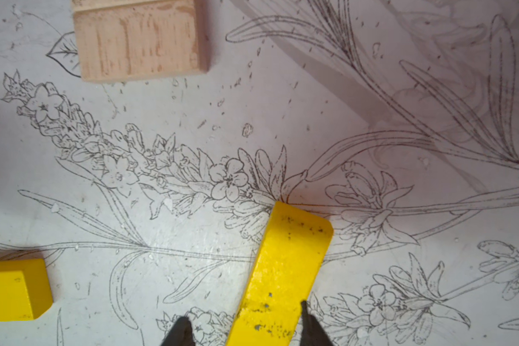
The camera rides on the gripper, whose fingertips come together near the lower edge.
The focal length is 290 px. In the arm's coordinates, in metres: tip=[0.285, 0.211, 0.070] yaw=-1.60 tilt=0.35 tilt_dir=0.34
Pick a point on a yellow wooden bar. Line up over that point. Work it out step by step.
Yellow wooden bar: pixel (299, 233)
Going straight down, the gripper lands at: (260, 265)
Error right in the picture ≈ 0.018 m
Error up in the picture ≈ 0.018 m
Picture right, in the arm's axes = (cos(yaw), sin(yaw)) = (cos(-1.60), sin(-1.60)) = (-0.029, -1.000)
Picture up, in the arm's axes = (-sin(yaw), cos(yaw)) = (1.000, -0.029)
Move = error right × picture right + error up × picture up = 0.018 × (-0.029, -1.000) + 0.018 × (1.000, -0.029) = (0.017, -0.019) m
New position = tip + move = (0.285, 0.211) + (0.017, -0.019) = (0.302, 0.192) m
Distance to move = √(0.017² + (-0.019)²) = 0.025 m
Lined up to begin with (within 0.02 m)? 0.025 ≥ 0.02, so no
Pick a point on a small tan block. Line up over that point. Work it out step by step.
Small tan block: pixel (134, 41)
Going straight down, the gripper lands at: (260, 265)
Error right in the picture ≈ -0.060 m
Error up in the picture ≈ 0.099 m
Picture right, in the arm's axes = (cos(yaw), sin(yaw)) = (cos(-1.60), sin(-1.60)) = (-0.029, -1.000)
Picture up, in the arm's axes = (-sin(yaw), cos(yaw)) = (1.000, -0.029)
Move = error right × picture right + error up × picture up = -0.060 × (-0.029, -1.000) + 0.099 × (1.000, -0.029) = (0.101, 0.057) m
New position = tip + move = (0.285, 0.211) + (0.101, 0.057) = (0.386, 0.268) m
Distance to move = √(0.101² + 0.057²) = 0.116 m
Lined up to begin with (within 0.02 m)? 0.116 ≥ 0.02, so no
